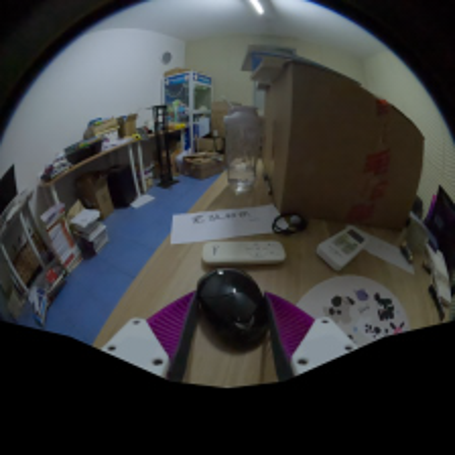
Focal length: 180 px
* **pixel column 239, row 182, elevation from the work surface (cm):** 3
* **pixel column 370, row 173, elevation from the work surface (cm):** 13
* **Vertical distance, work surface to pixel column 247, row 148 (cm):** 12
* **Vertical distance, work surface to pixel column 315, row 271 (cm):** 0
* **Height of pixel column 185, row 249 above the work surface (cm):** 0
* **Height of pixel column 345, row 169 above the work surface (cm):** 12
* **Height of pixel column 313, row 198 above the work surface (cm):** 5
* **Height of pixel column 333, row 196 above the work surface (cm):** 6
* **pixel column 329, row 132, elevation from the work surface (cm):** 19
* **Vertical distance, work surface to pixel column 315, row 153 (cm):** 14
